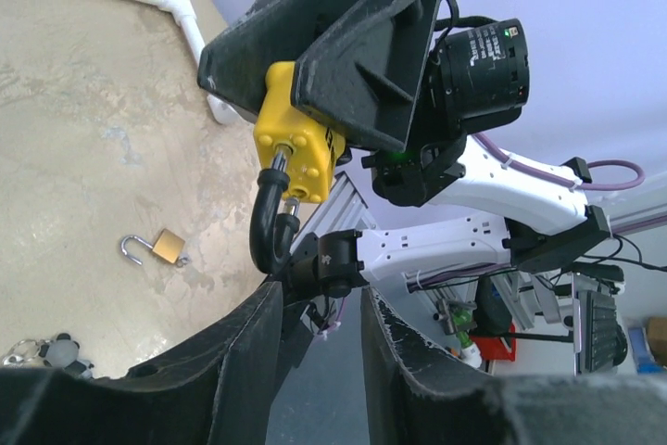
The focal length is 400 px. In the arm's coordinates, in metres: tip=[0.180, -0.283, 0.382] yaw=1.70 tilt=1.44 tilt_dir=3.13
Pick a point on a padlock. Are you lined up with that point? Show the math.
Padlock: at (167, 247)
Spot straight below the gripper: (30, 391)
Gap right in the picture: about 0.085 m
Gap up in the picture: about 0.175 m
Picture right, in the arm's axes = (cos(yaw), sin(yaw)) = (cos(1.70), sin(1.70)) = (-0.129, 0.992)
Picture up, in the arm's axes = (-sin(yaw), cos(yaw)) = (-0.992, -0.129)
Move = gap right * picture right + gap up * picture up = 0.085 * (-0.129, 0.992) + 0.175 * (-0.992, -0.129) = (-0.185, 0.062) m
Target = tip + move = (0.180, -0.283) + (-0.185, 0.062) = (-0.005, -0.221) m
Distance to move = sqrt((-0.185)^2 + 0.062^2) = 0.195 m
Lined up (within 0.02 m)? 0.195 >= 0.02, so no
